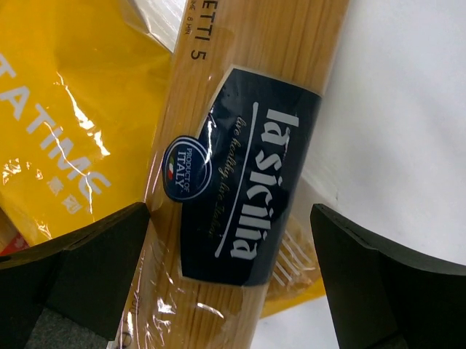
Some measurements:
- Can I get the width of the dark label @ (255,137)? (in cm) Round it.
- ~5 cm
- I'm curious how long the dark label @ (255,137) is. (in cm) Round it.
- ~11 cm
